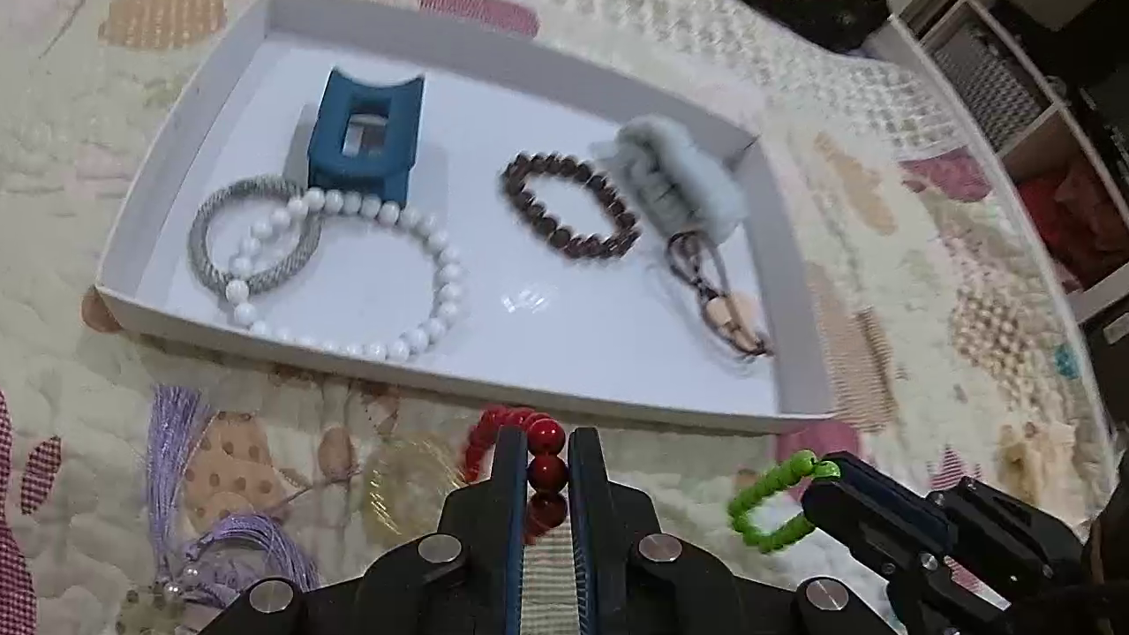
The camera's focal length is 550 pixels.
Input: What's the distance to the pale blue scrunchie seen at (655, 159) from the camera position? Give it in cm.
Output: ~29.5 centimeters
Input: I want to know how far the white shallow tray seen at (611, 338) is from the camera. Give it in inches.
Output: ~10.2 inches
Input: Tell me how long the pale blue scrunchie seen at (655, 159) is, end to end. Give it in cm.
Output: ~8.6 centimeters
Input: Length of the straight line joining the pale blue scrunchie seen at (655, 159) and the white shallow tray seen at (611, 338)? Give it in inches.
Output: ~4.4 inches
